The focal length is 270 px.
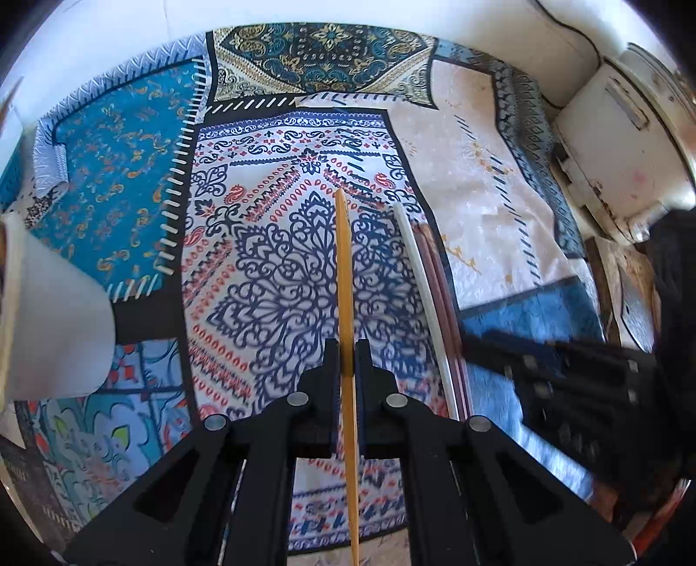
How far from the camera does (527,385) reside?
96 millimetres

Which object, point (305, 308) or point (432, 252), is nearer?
point (305, 308)

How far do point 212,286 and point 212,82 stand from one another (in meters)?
0.226

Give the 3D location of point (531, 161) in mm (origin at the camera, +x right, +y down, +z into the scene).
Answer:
(239, -156, 265)

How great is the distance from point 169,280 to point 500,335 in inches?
8.32

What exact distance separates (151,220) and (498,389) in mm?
274

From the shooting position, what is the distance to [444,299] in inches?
6.66

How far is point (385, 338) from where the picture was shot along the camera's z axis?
156 mm

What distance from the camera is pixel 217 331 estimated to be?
0.137 m

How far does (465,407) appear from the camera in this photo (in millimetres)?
150

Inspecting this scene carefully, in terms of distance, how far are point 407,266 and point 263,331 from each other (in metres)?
0.097

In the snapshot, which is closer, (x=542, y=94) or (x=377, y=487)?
(x=377, y=487)

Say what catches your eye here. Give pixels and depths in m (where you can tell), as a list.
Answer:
- yellow chopstick (345, 261): 0.135 m
- white chopstick (420, 279): 0.166 m
- white appliance (618, 144)

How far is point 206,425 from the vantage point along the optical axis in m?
0.062

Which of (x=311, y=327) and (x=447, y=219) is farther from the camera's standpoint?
(x=447, y=219)

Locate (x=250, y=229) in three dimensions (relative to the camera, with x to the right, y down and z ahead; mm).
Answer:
(-62, -32, 159)

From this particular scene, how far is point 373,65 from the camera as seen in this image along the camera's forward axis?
0.738 feet

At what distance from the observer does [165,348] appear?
126 mm
